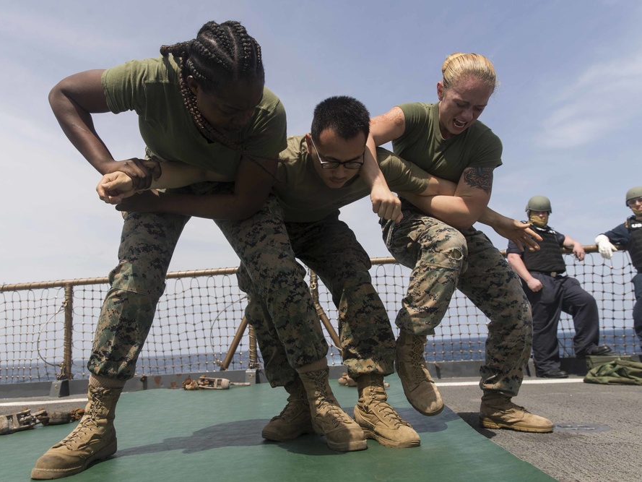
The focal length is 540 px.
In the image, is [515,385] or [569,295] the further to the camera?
[569,295]

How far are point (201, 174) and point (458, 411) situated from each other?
2.02 metres

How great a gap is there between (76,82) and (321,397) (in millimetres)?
1594

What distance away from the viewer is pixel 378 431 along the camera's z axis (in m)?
2.14

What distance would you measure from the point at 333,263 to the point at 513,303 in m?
0.88

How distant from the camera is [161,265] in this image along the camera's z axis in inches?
87.5

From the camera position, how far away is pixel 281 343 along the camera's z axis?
2.49 metres

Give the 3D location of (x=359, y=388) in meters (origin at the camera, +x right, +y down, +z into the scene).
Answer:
(0.17, 0.64, 2.34)

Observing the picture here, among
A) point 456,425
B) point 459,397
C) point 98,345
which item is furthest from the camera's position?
point 459,397

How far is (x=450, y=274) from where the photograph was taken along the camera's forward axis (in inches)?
89.7

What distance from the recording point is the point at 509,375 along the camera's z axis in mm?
2539

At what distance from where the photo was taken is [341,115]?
2.26 meters

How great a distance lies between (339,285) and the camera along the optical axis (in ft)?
8.02

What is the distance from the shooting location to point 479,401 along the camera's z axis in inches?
144

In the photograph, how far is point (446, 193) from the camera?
2.61m

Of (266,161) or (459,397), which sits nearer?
(266,161)

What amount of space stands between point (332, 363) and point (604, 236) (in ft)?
11.2

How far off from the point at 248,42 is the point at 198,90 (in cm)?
26

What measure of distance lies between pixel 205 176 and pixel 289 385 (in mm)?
1032

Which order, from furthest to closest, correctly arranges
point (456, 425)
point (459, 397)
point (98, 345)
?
1. point (459, 397)
2. point (456, 425)
3. point (98, 345)

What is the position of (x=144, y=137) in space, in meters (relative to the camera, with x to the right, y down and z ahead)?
(-0.77, -0.45, 2.34)

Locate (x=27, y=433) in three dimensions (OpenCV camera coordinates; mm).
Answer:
(-1598, 1044, 2922)

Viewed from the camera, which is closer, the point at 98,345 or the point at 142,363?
the point at 98,345
